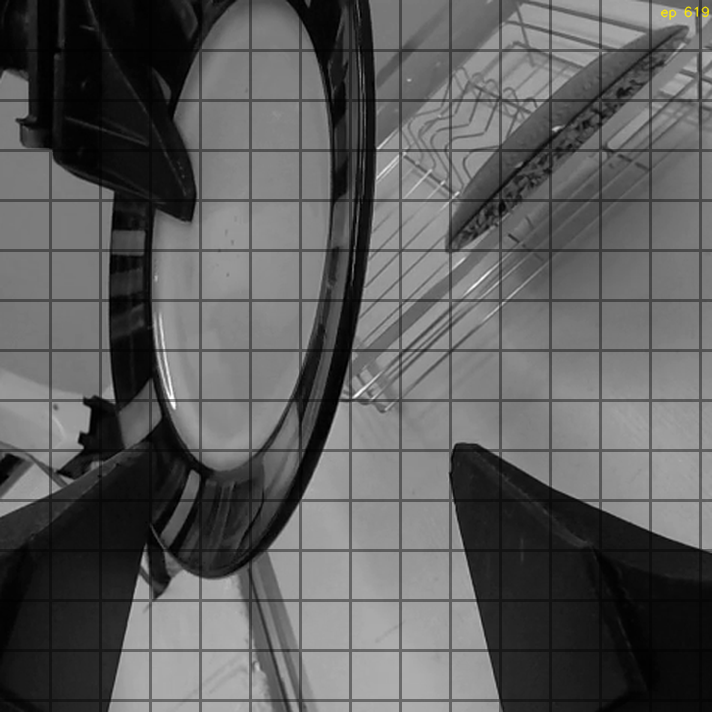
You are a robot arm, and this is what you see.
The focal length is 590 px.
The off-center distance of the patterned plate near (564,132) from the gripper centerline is 15.7 centimetres to the right.
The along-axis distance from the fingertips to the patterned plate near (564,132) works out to 25.2 centimetres.
